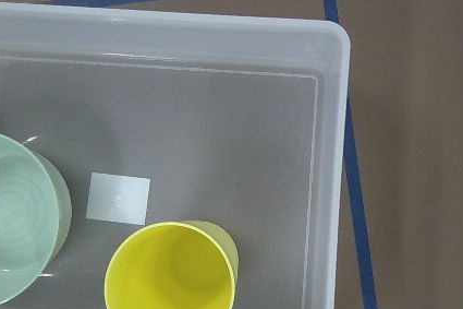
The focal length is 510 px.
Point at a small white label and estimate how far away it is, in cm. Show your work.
Pixel: (119, 195)
Endpoints: (88, 195), (147, 202)
Size in the image = sqrt((147 - 88)**2 + (202 - 195)**2) = 59 px
True size ~ 4.6 cm
Depth = focal length * true size / size in the image = 510 * 4.6 / 59 = 39.8 cm
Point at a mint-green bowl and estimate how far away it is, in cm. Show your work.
Pixel: (3, 220)
Endpoints: (13, 140), (13, 298)
Size in the image = 298 - 140 = 158 px
True size ~ 11.3 cm
Depth = focal length * true size / size in the image = 510 * 11.3 / 158 = 36.5 cm
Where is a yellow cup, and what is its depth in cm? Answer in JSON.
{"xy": [170, 286], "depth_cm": 36.5}
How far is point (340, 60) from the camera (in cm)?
29.8
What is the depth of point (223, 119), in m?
0.388
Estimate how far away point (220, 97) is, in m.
0.389
